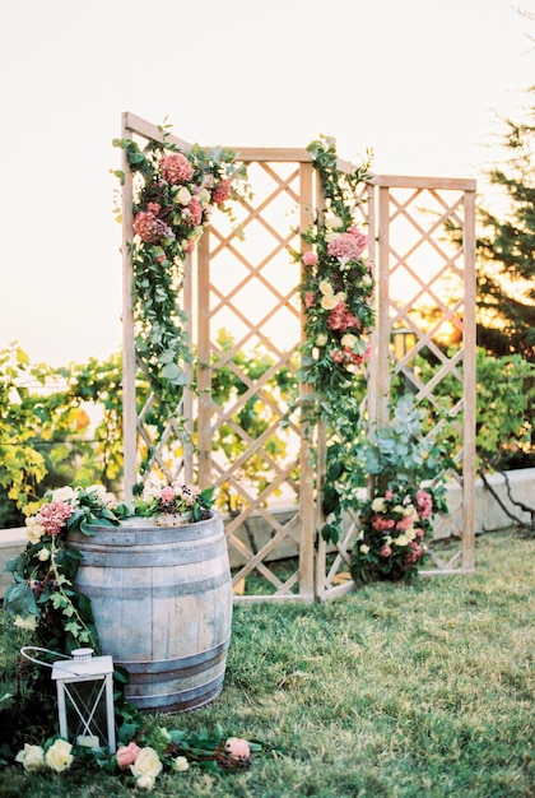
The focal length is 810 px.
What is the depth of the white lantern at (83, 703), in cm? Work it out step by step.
Opposite edges: (108, 655), (111, 753)
Actual span ≈ 26.5 cm
Apparent span = √((111 − 108)² + (753 − 655)²) = 98 px
Distance = focal length × actual span / apparent span = 810 × 26.5 / 98 = 219.0 cm
